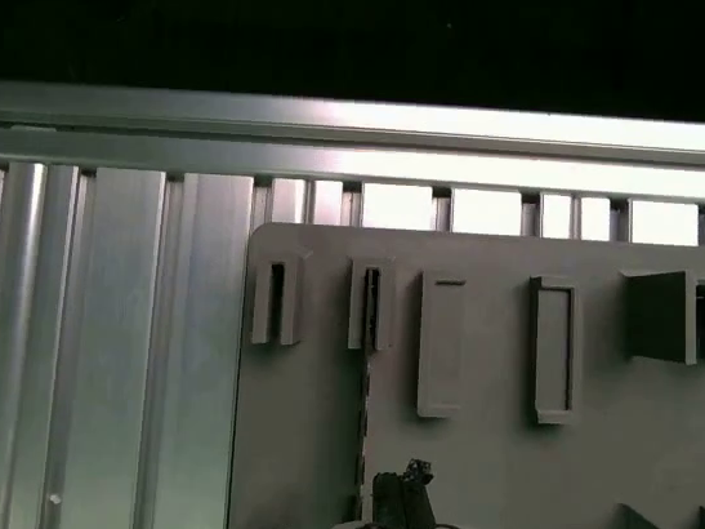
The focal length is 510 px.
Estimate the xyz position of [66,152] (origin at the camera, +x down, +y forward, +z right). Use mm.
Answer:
(-49, 223, -126)

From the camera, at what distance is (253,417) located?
0.699 ft

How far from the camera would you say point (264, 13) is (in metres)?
1.023

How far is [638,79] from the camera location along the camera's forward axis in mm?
1037

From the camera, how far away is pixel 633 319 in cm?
21.0

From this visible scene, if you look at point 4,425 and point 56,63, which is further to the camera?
point 56,63

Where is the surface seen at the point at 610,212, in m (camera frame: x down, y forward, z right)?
(-0.024, 0.231, 0.117)

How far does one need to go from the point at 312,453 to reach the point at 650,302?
0.487 feet

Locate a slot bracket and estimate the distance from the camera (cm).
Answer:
(370, 309), 19.1 cm

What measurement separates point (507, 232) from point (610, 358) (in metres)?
0.068

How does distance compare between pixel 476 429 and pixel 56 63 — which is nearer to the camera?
pixel 476 429

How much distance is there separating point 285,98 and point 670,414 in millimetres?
213

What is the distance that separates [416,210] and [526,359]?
0.256ft

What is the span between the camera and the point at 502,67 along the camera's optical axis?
3.354ft

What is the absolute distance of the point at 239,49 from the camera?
40.02 inches

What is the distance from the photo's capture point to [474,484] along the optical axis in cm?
21.1

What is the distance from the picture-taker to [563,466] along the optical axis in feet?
0.693
